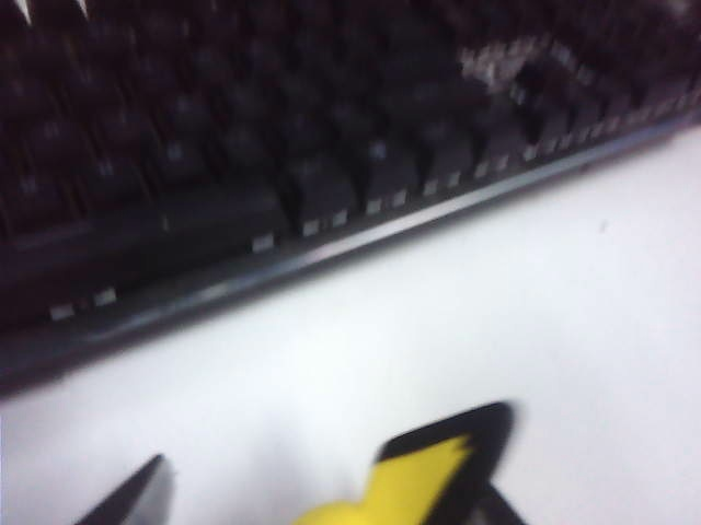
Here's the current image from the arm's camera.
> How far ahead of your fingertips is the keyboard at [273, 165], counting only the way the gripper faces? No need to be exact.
Approx. 8 centimetres.
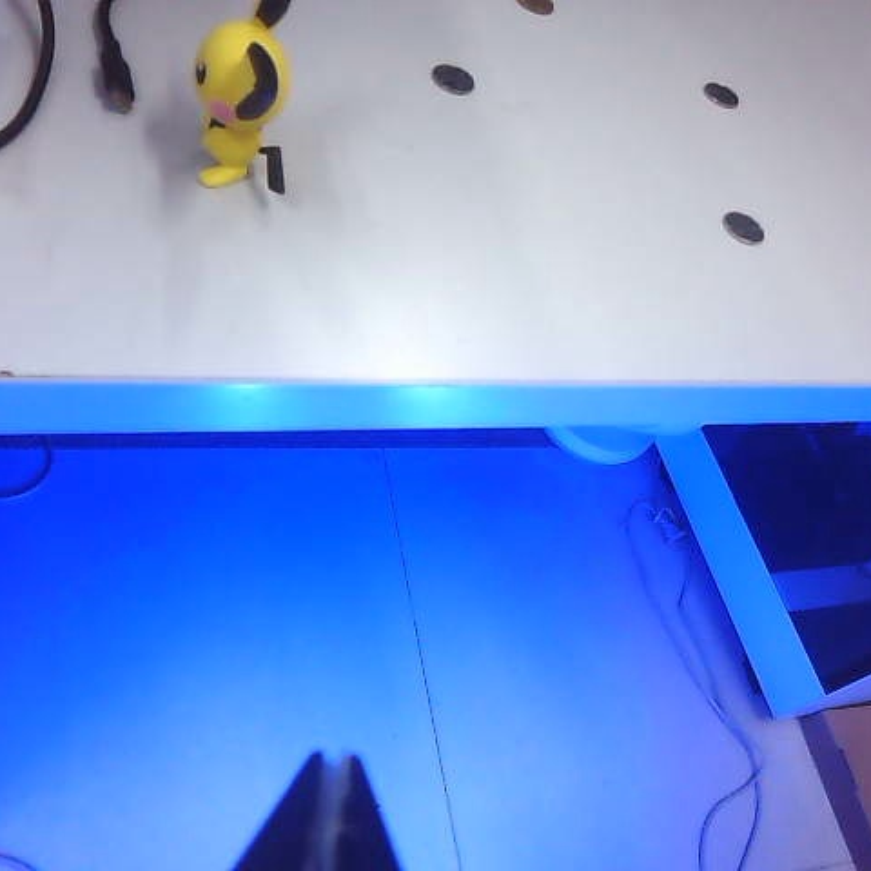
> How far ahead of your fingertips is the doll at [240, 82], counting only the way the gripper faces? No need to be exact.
Approx. 21 centimetres.
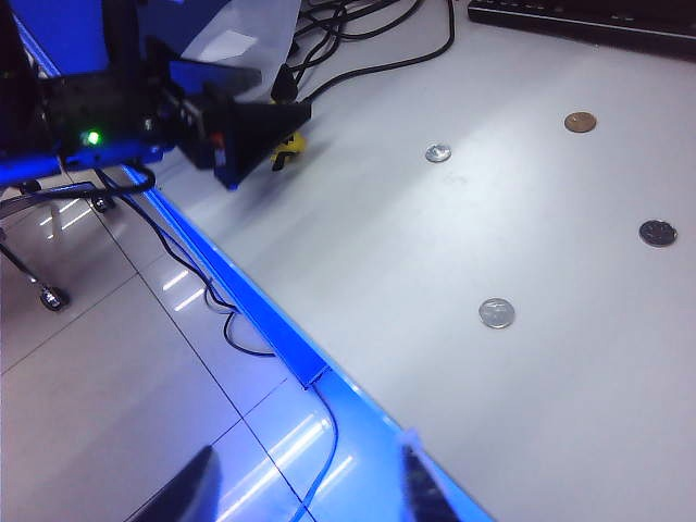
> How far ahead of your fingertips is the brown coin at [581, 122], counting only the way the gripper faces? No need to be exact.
Approx. 29 centimetres.
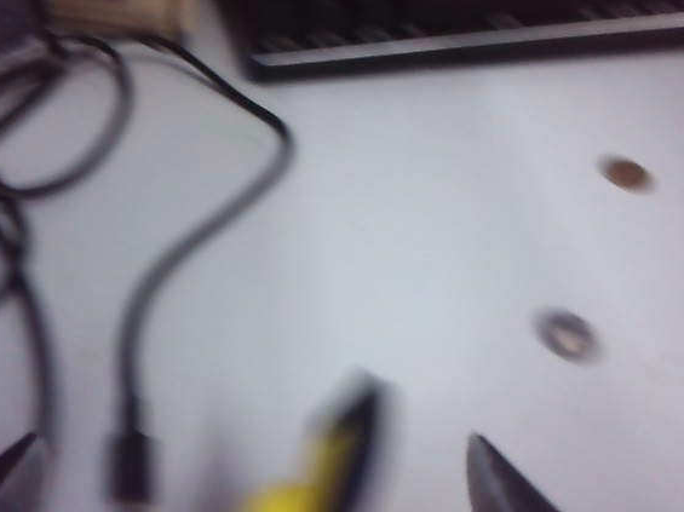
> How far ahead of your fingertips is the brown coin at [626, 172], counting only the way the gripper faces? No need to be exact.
Approx. 16 centimetres.
